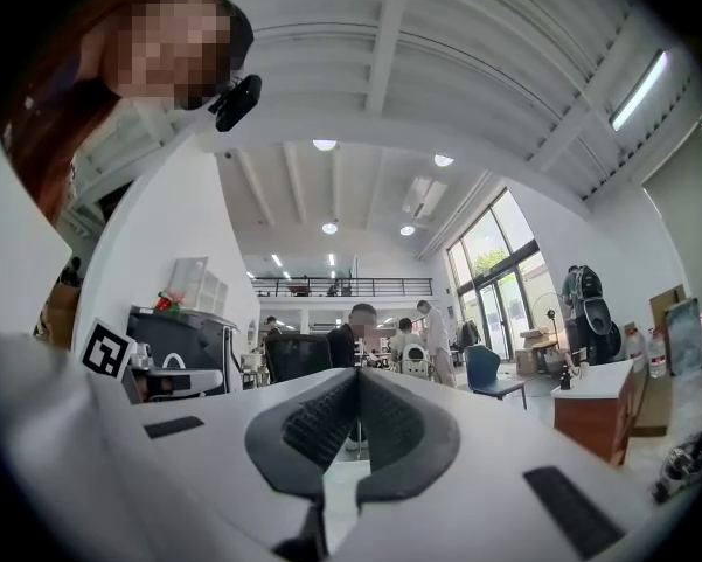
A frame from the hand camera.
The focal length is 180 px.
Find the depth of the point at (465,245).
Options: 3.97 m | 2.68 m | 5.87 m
5.87 m
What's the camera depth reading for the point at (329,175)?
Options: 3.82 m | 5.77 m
5.77 m
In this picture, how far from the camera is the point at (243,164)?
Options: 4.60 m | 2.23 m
4.60 m
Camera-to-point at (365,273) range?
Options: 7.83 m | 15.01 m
7.83 m
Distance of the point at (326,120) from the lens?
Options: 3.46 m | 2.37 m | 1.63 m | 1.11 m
1.11 m
